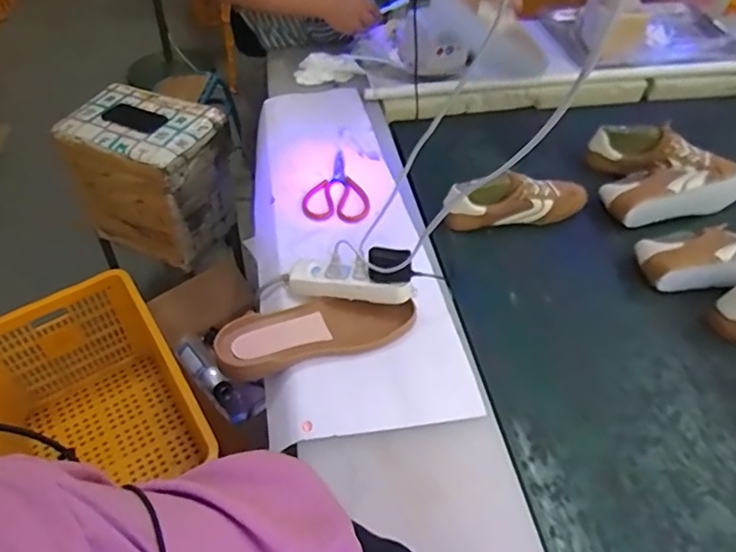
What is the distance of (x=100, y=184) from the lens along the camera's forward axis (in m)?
1.29

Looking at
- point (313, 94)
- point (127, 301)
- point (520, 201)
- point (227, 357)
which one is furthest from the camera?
point (127, 301)

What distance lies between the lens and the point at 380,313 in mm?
765

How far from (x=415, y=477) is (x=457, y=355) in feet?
0.59

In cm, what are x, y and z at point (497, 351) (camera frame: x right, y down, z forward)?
(17.9, 10.5, 80.5)

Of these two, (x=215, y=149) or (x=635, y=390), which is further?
(x=215, y=149)

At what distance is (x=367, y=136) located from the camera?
1.05m

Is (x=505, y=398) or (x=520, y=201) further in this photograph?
(x=520, y=201)

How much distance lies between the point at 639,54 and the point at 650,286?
1.948 feet

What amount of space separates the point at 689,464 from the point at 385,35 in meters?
1.04

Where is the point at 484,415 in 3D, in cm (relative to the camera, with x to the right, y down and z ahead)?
(13.5, 16.6, 68.5)

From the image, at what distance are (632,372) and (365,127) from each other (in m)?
0.62

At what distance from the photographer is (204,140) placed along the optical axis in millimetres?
1223

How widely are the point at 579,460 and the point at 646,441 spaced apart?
0.309 ft

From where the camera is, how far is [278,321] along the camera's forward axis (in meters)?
0.74

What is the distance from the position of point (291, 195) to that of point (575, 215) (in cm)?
50.2

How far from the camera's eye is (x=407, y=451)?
2.109ft

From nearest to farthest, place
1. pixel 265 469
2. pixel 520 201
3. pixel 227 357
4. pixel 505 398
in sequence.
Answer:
pixel 265 469 → pixel 227 357 → pixel 505 398 → pixel 520 201

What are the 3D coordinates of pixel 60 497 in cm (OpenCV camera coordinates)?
(-9.8, 7.0, 16.5)

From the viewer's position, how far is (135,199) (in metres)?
1.27

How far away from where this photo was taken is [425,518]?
578 mm

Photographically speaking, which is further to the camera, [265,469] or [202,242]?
[202,242]

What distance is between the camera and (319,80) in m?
1.19
